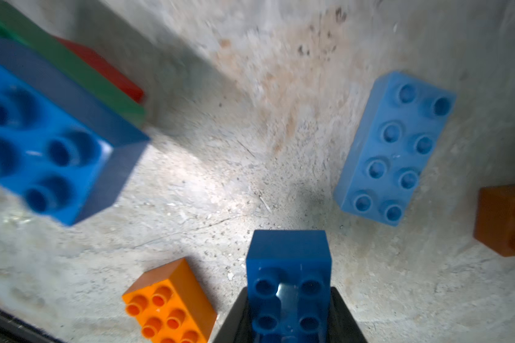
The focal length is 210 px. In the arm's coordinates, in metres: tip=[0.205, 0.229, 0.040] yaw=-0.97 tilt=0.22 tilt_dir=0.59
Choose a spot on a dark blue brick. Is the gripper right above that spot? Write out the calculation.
Dark blue brick: pixel (289, 254)
Where the gripper would land: (285, 299)
Gap right in the image ≈ 0.001 m
Gap up in the image ≈ 0.028 m
Image right, in the arm's axes = (cos(yaw), sin(yaw)) = (cos(-0.97), sin(-0.97)) = (0.565, -0.825)
Image up, in the arm's axes = (-sin(yaw), cos(yaw)) = (0.825, 0.565)
Move = gap right × image right + gap up × image up = 0.001 × (0.565, -0.825) + 0.028 × (0.825, 0.565) = (0.024, 0.015) m
New position = tip + move = (0.205, 0.229) + (0.024, 0.015) = (0.229, 0.244) m
Length of the move = √(0.024² + 0.015²) = 0.028 m
Lined up (within 0.02 m)? 0.028 ≥ 0.02, so no
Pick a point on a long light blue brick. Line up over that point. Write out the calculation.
Long light blue brick: pixel (393, 149)
Where the gripper would land: (285, 299)
Gap right in the image ≈ 0.051 m
Gap up in the image ≈ 0.062 m
Image right, in the arm's axes = (cos(yaw), sin(yaw)) = (cos(-0.97), sin(-0.97)) = (0.565, -0.825)
Image up, in the arm's axes = (-sin(yaw), cos(yaw)) = (0.825, 0.565)
Move = gap right × image right + gap up × image up = 0.051 × (0.565, -0.825) + 0.062 × (0.825, 0.565) = (0.080, -0.007) m
New position = tip + move = (0.205, 0.229) + (0.080, -0.007) = (0.285, 0.222) m
Length of the move = √(0.080² + (-0.007)²) = 0.080 m
Already lined up (within 0.02 m)? 0.080 ≥ 0.02, so no
